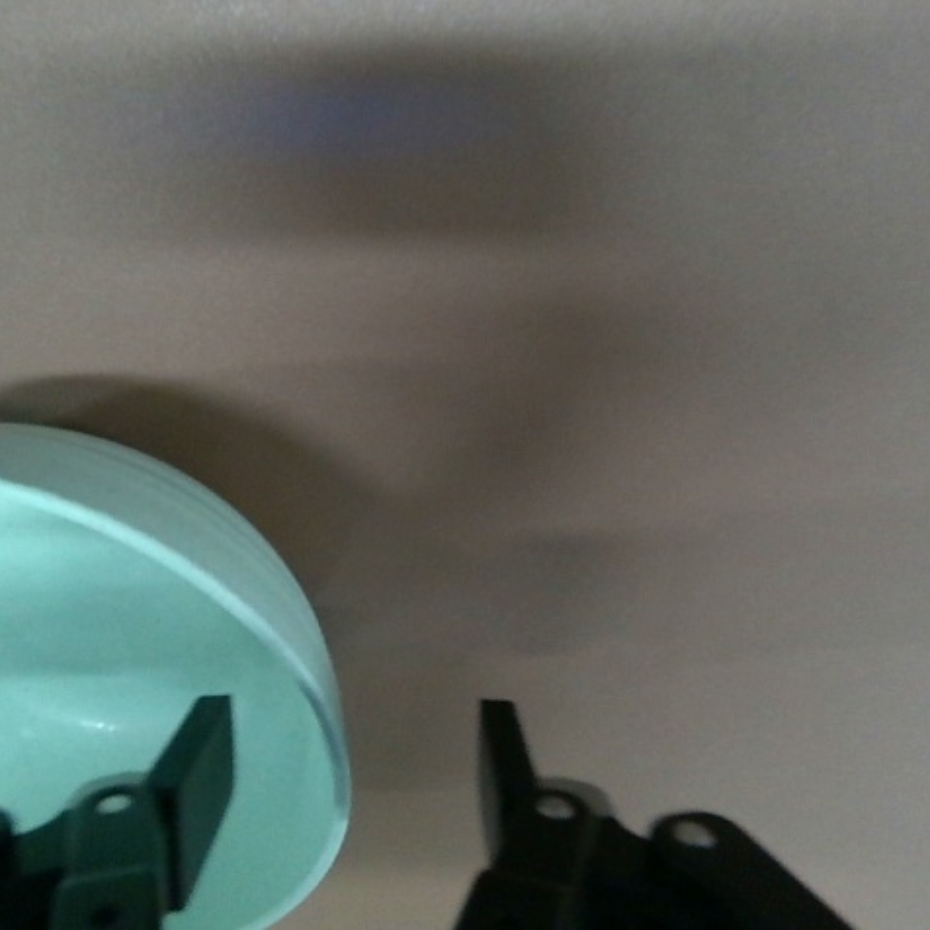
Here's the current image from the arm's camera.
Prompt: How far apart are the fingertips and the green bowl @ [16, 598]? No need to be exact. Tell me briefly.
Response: Distance from the fingertips to the green bowl: 9 centimeters.

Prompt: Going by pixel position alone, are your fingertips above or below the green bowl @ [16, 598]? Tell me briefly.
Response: In the image, the fingertips are below the green bowl @ [16, 598].

